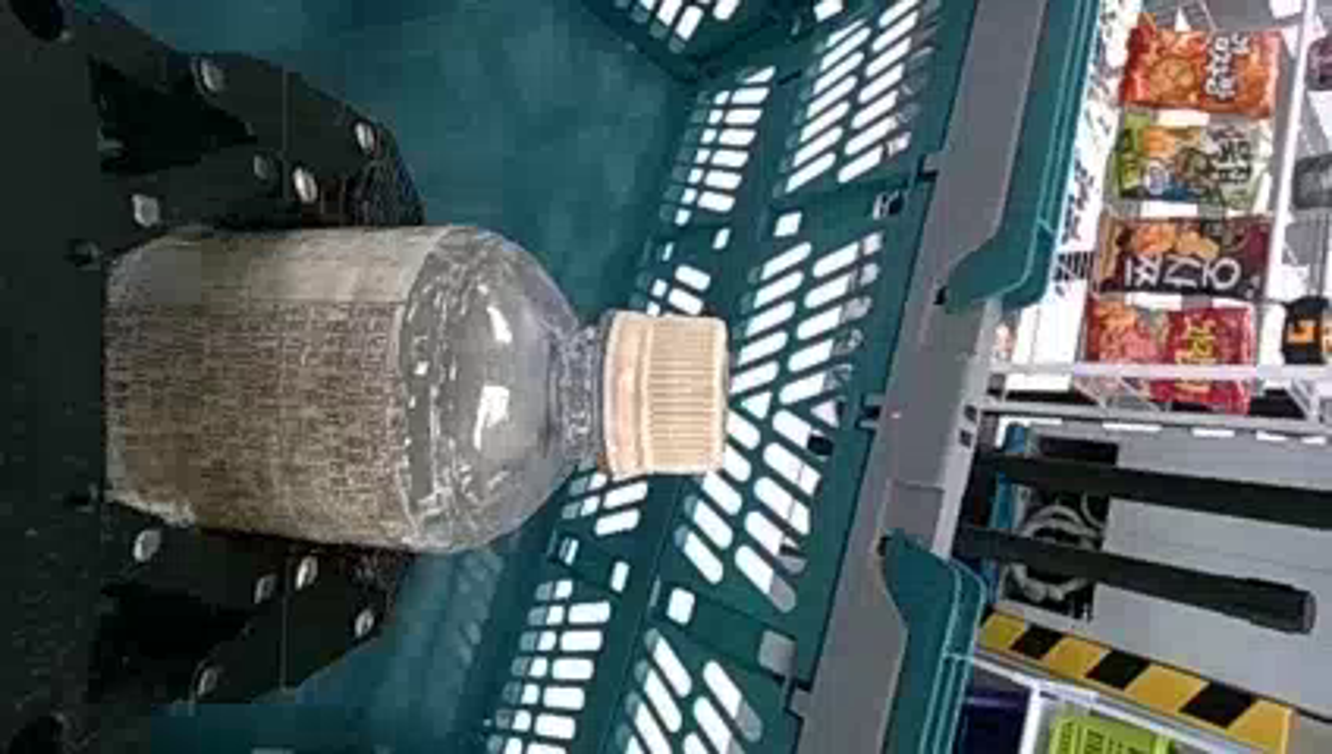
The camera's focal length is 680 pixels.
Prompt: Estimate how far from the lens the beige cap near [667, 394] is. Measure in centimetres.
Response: About 13.7 cm

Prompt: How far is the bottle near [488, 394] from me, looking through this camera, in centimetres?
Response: About 13.4 cm

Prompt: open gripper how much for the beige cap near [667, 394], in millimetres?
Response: About 24 mm

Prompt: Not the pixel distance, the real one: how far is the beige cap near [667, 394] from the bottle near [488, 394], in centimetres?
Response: About 3.5 cm

